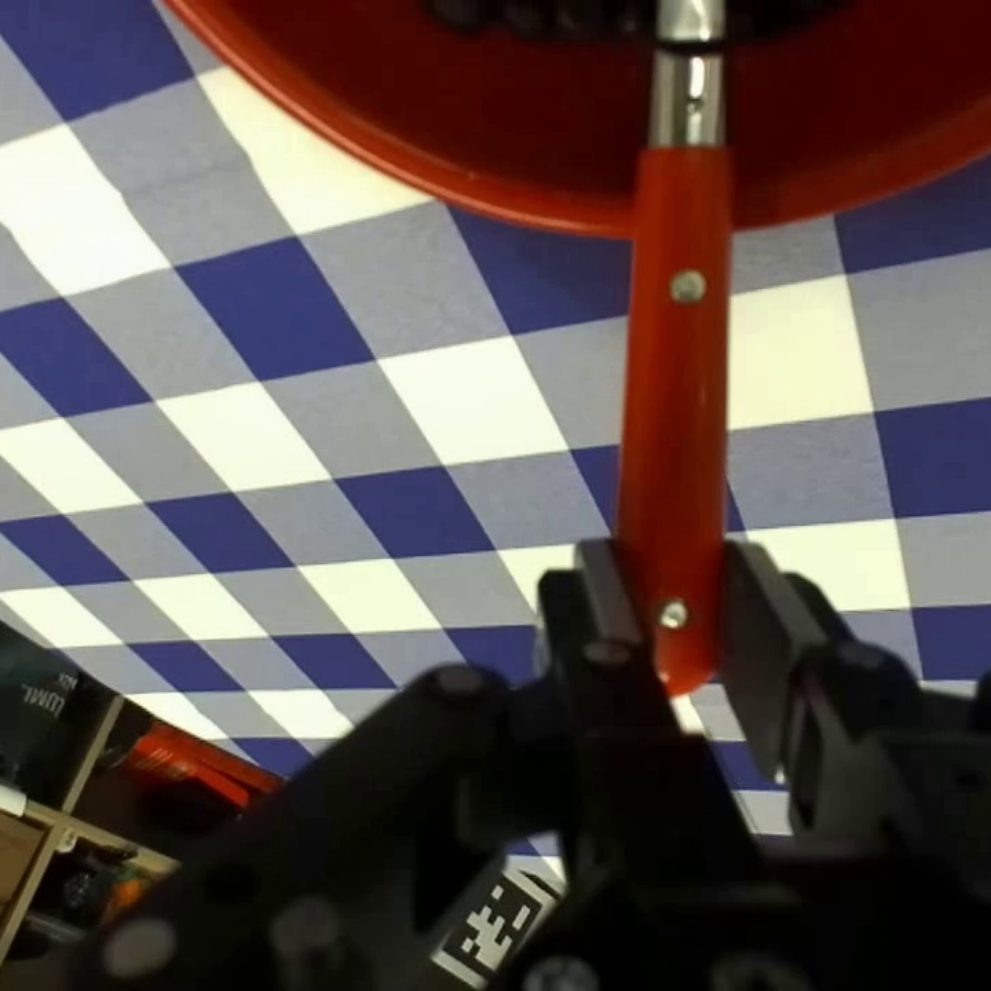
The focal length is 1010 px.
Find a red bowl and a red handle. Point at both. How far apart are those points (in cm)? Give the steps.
Red bowl: at (497, 119), depth ≈ 17.8 cm
Red handle: at (675, 397), depth ≈ 15.4 cm
Difference in the image plane ≈ 5.8 cm
Depth difference = 17.8 - 15.4 = 2.4 cm
Total distance = √(difference in the image plane² + depth difference²) = √(5.8² + 2.4²) = 6.3 cm
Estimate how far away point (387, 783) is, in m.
0.101
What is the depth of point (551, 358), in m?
0.267
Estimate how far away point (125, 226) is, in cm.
26.5
